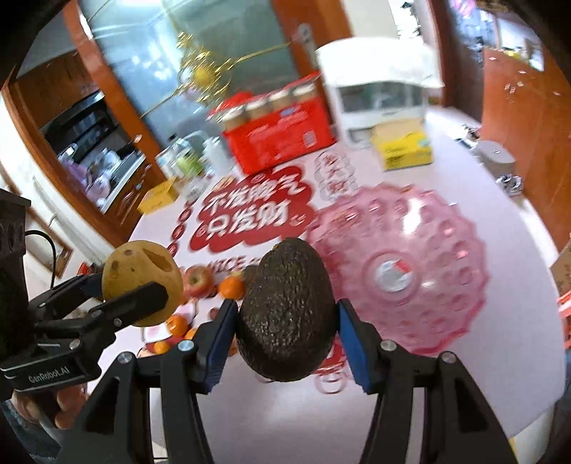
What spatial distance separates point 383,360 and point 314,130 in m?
0.581

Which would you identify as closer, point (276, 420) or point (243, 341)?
point (243, 341)

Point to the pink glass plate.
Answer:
[421, 250]

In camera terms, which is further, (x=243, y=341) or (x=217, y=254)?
(x=217, y=254)

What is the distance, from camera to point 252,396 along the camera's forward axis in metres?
0.260

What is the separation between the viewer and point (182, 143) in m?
0.621

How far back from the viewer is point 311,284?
0.357 ft

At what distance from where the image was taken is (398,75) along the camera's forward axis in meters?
0.321

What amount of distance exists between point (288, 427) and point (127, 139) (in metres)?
2.659

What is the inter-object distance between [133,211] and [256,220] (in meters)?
1.457

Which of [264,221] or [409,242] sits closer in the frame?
[409,242]

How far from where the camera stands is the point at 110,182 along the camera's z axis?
1199mm

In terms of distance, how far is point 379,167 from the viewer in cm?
45.8

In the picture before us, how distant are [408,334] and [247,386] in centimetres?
23.4

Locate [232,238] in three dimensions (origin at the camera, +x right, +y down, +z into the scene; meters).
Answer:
(-0.117, -0.015, 0.467)

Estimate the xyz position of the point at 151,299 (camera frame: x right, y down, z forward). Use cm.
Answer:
(-7.8, 3.1, 10.6)

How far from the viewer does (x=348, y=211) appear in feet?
1.116

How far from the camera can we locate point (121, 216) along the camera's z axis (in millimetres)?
1259
